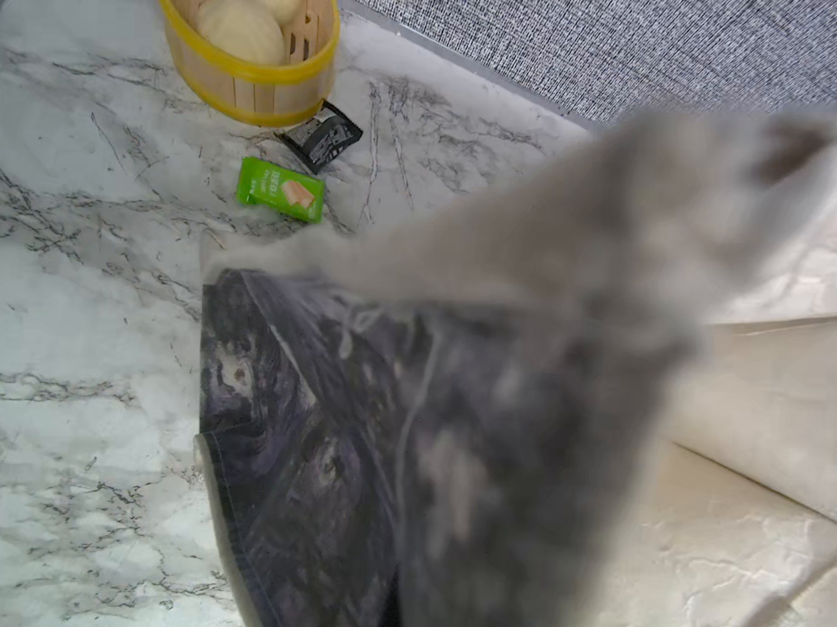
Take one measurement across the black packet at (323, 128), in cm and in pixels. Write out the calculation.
Physical size ≈ 6.8 cm
Opposite edges: (295, 154), (342, 112)
Size in the image = √((342 − 295)² + (154 − 112)²) = 63 px
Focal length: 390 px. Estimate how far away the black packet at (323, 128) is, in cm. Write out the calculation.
Distance = focal length × physical size ÷ size in the image = 390 × 6.8 ÷ 63 = 42.1 cm
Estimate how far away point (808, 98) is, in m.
0.561
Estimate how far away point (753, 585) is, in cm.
17.7
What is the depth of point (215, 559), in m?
0.320
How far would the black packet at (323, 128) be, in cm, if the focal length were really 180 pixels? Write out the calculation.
Distance = focal length × physical size ÷ size in the image = 180 × 6.8 ÷ 63 = 19.4 cm
